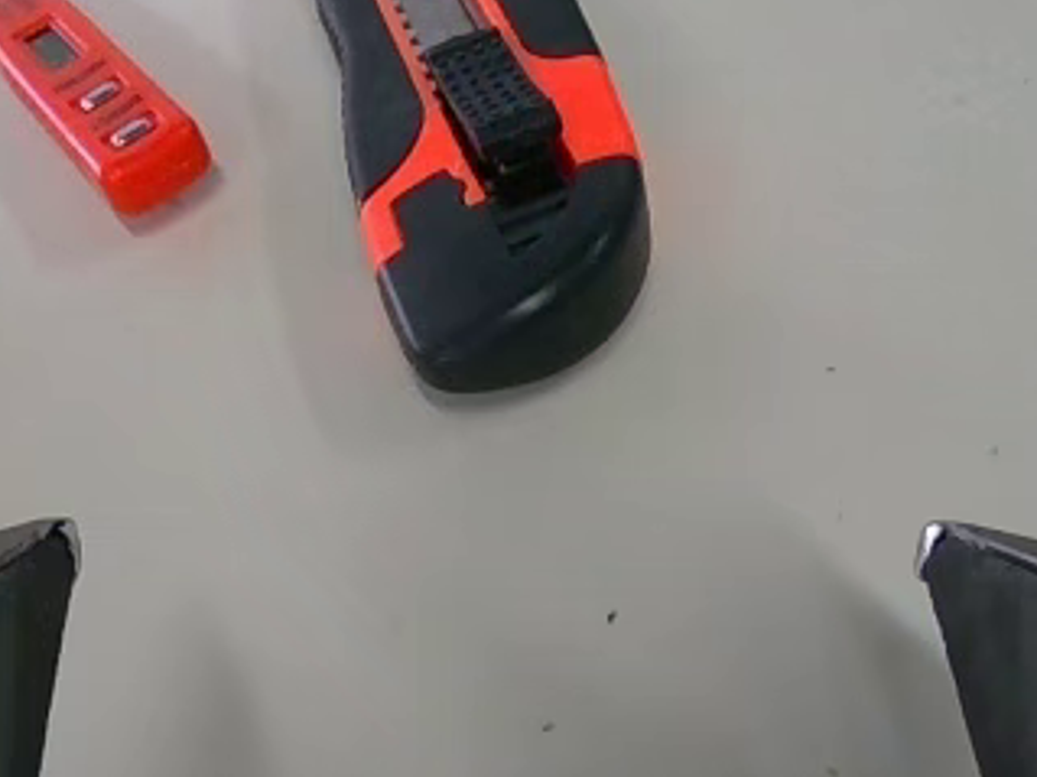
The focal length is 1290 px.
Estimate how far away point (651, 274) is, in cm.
15.1
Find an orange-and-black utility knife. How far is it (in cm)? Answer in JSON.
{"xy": [489, 147], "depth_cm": 14.9}
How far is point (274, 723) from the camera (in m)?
0.127
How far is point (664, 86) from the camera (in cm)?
16.5
